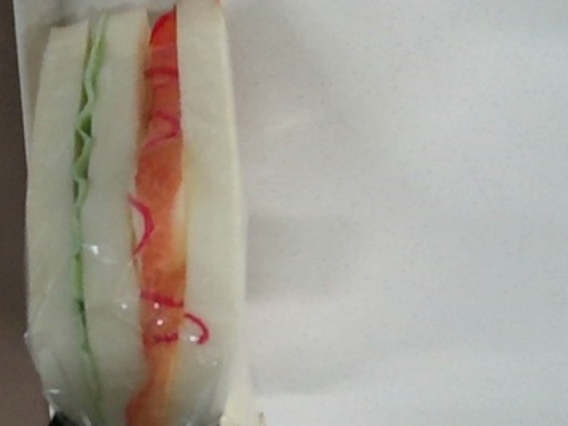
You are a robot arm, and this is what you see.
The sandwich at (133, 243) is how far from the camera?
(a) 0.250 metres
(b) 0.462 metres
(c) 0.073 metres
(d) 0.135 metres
(d) 0.135 metres

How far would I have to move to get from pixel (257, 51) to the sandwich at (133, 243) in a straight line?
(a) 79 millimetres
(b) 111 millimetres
(a) 79 millimetres

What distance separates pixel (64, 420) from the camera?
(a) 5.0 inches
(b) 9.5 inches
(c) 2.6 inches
(a) 5.0 inches

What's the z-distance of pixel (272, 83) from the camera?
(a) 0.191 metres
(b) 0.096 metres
(a) 0.191 metres

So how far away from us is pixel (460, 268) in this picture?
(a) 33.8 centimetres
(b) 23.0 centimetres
(b) 23.0 centimetres

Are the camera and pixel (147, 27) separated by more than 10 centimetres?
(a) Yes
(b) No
(a) Yes

